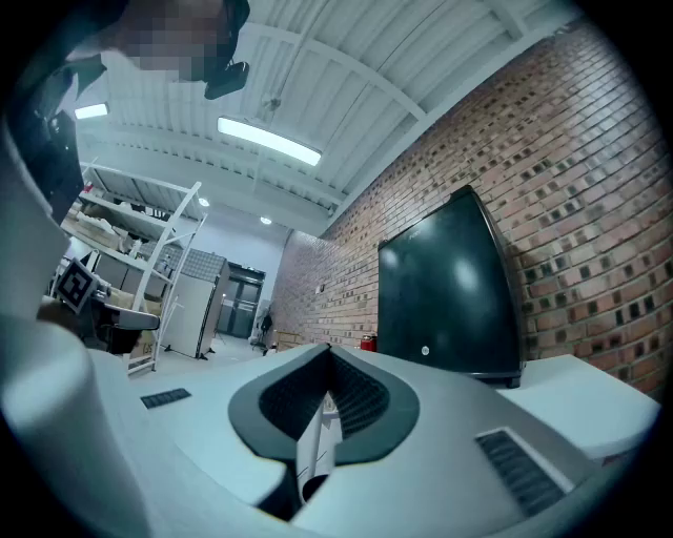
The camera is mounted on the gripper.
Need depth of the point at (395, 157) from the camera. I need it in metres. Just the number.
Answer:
1.36
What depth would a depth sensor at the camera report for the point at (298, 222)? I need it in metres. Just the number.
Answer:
2.57
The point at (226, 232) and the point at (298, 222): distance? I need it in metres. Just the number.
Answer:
4.68
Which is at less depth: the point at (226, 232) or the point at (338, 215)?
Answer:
point at (338, 215)
